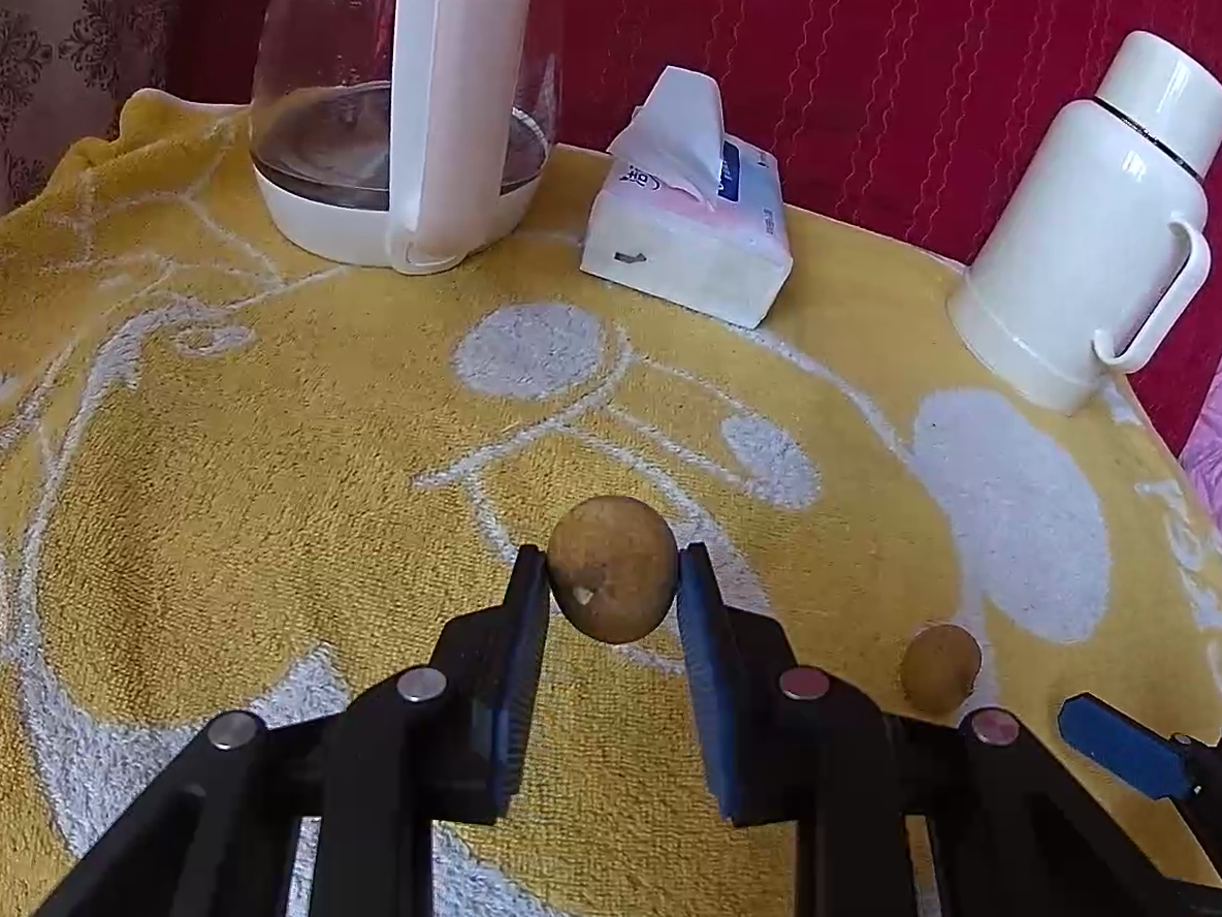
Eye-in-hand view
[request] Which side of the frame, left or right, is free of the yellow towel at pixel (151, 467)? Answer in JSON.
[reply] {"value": "right"}
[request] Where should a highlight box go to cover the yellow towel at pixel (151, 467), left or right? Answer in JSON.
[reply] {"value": "left"}
